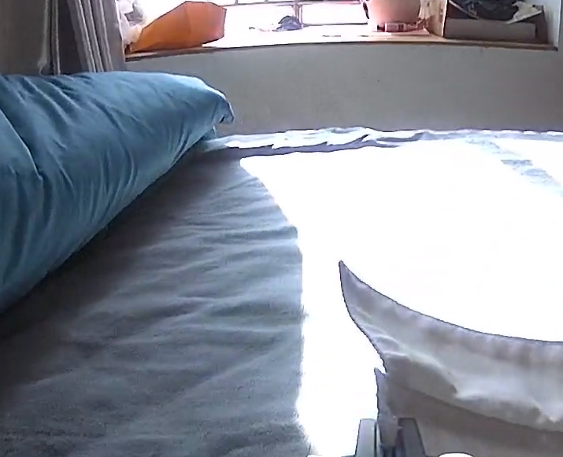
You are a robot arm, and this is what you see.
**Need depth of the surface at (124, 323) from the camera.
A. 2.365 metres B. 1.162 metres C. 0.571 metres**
C

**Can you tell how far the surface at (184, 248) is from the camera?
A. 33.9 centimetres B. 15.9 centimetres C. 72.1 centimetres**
C

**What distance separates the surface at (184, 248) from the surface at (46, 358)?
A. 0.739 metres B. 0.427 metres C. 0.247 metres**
C

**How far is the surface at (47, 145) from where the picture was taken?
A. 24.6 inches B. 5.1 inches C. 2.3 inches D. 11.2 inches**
A

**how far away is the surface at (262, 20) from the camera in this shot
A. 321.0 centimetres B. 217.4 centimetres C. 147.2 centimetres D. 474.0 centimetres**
B

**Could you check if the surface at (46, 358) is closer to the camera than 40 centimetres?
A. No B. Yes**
A

